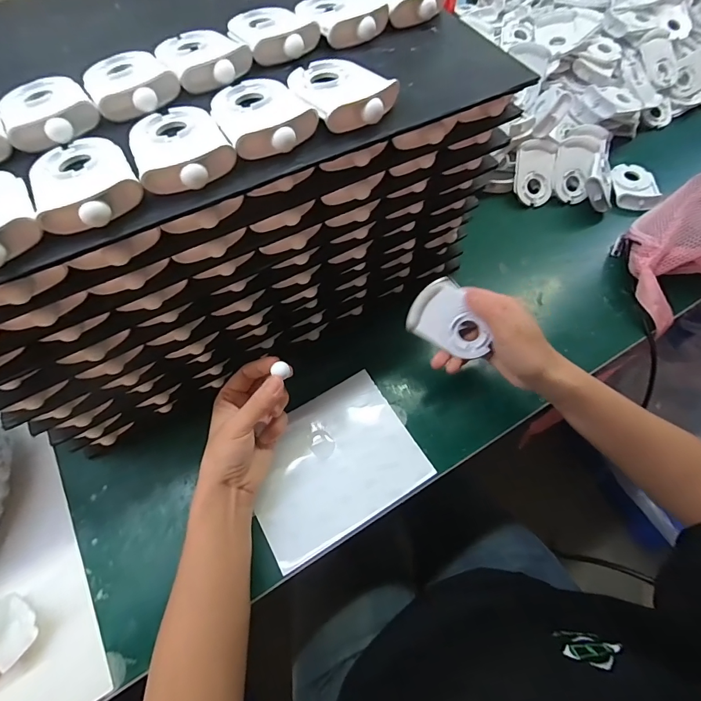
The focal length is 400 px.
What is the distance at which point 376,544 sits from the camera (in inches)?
21.71

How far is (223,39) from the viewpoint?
12.20 inches

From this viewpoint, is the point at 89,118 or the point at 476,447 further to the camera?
the point at 476,447

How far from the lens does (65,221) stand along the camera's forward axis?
22.5 centimetres

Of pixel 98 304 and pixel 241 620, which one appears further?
pixel 241 620

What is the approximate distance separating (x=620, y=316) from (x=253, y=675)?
59.5 cm

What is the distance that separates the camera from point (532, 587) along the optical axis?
415mm

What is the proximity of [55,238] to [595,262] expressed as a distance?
589mm

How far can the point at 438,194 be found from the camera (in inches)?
15.32

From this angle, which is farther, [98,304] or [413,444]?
[413,444]

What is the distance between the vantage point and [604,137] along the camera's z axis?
1.854ft

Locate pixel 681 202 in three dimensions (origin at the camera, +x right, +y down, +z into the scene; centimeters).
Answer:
(39.7, -17.8, 47.4)

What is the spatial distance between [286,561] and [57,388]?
9.82 inches

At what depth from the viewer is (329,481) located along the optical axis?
0.40m

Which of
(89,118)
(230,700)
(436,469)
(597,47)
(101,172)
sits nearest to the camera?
(101,172)

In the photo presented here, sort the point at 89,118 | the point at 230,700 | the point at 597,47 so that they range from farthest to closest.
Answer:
the point at 597,47 → the point at 230,700 → the point at 89,118

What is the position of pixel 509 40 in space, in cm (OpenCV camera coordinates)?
(24.2, -47.2, 60.2)

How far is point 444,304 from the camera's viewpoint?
1.275 feet

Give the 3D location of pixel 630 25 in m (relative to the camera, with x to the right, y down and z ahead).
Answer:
(0.435, -0.505, 0.614)

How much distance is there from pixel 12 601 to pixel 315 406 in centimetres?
31.2

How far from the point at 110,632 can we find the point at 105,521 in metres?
0.10

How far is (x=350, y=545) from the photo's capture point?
54.7 centimetres

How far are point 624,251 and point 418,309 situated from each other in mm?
320
